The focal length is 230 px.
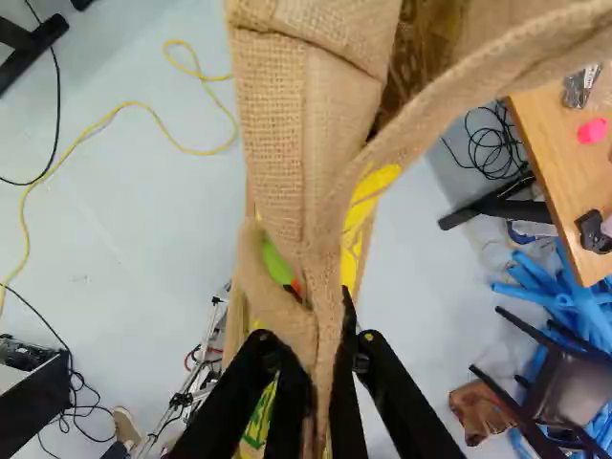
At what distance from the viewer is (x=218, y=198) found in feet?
3.965

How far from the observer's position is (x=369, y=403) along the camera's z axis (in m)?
1.457

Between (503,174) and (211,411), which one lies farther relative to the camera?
(503,174)

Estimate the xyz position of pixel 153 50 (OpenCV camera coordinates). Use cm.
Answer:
(-77.1, -90.1, 106.1)

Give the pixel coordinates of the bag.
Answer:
(311, 143)

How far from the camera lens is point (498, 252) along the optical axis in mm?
1296

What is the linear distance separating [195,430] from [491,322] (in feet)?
5.825

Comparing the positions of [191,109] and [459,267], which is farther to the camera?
[459,267]

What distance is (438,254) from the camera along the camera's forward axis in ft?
4.227

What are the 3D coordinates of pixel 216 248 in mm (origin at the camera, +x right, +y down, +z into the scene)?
(-542, 51, 1261)

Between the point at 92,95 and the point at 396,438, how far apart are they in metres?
1.715

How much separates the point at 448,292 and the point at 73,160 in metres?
2.168

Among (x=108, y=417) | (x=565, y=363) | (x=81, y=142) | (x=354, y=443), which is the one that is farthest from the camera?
(x=108, y=417)

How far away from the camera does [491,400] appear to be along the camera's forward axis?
1338 mm

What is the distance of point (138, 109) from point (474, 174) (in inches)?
68.92

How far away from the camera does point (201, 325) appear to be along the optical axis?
4.414 feet

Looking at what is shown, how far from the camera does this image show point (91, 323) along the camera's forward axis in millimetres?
1337

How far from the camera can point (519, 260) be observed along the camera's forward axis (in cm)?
129.0
